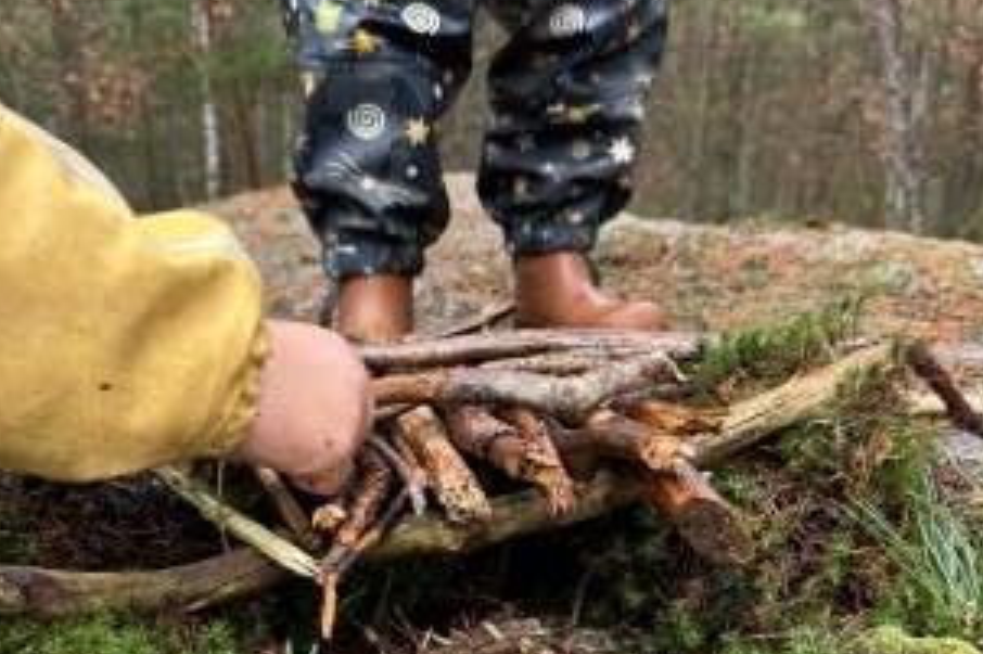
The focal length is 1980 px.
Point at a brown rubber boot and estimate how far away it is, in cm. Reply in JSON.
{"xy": [574, 297], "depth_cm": 145.8}
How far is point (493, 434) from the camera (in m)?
1.045
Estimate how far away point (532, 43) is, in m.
1.470
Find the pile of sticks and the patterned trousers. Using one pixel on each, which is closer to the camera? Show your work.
Pile of sticks: at (519, 440), depth ≈ 104.0 cm
Patterned trousers: at (428, 1), depth ≈ 132.4 cm
Comparison: 104.0 < 132.4
Answer: pile of sticks
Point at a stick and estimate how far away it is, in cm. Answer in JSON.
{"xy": [528, 346], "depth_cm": 111.5}
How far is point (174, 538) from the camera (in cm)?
106.8
